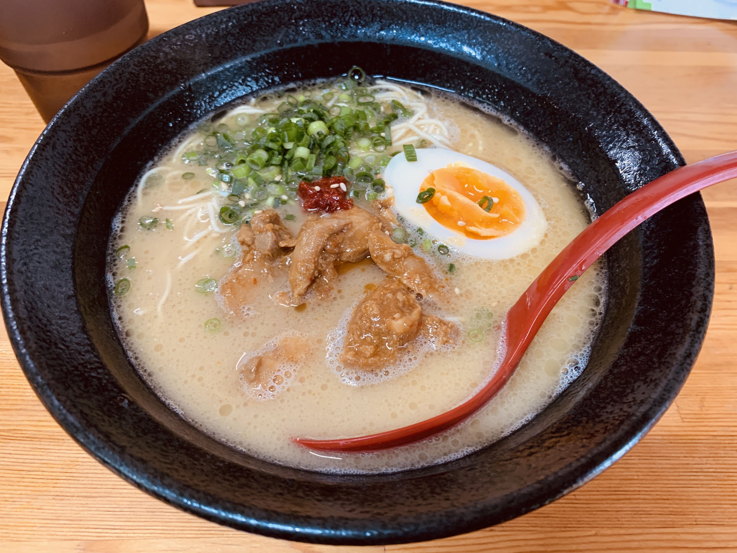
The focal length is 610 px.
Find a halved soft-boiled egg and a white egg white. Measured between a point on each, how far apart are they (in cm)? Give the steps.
Halved soft-boiled egg: pixel (466, 203), depth ≈ 18.7 cm
White egg white: pixel (458, 240), depth ≈ 18.4 cm
Offset across the image ≈ 1.2 cm
Depth offset = 18.7 - 18.4 = 0.3 cm
Straight-line distance = √(offset across the image² + depth offset²) = √(1.2² + 0.3²) = 1.2 cm
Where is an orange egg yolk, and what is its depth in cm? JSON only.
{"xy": [467, 200], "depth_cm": 18.8}
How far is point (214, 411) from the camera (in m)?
0.15
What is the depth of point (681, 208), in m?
0.15
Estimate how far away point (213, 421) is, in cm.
15.1
